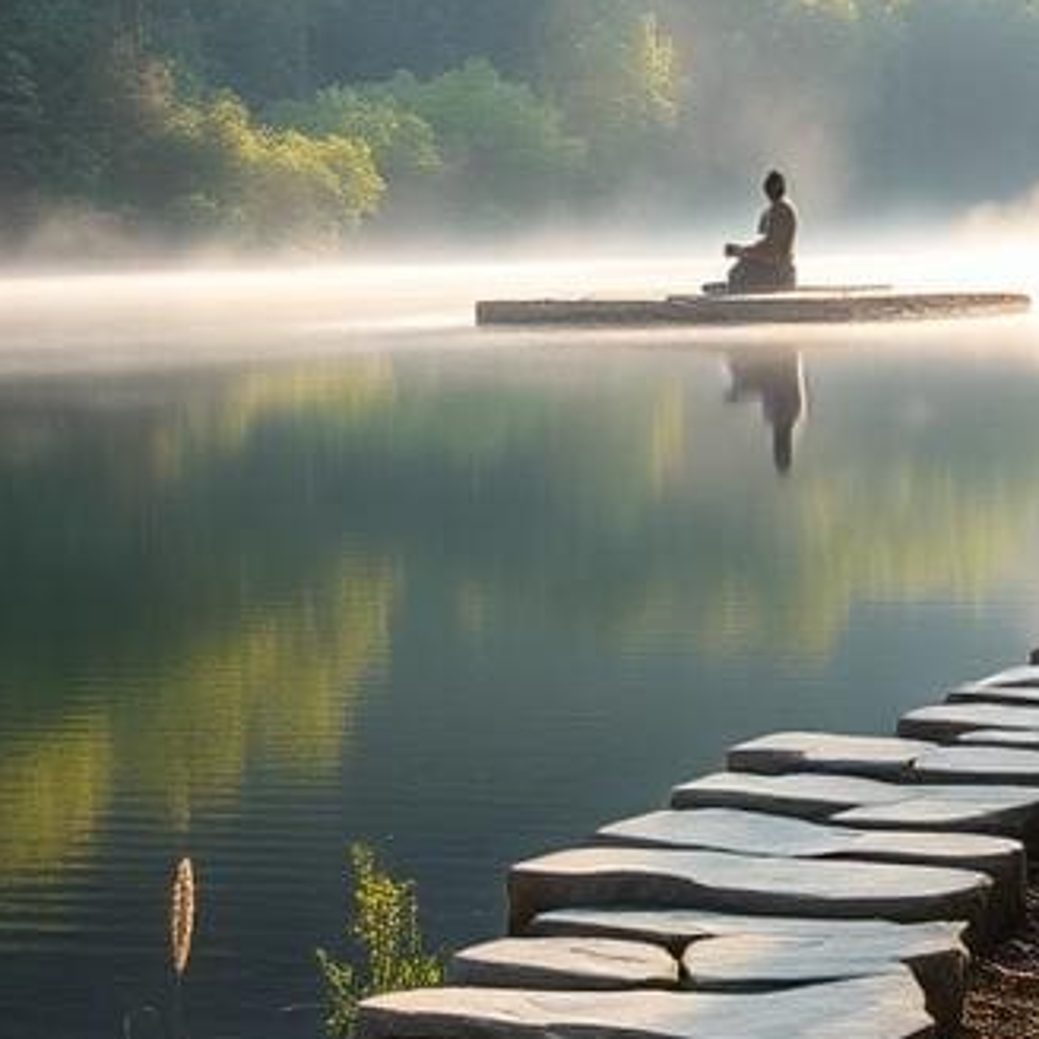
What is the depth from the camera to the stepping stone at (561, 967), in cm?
473.0
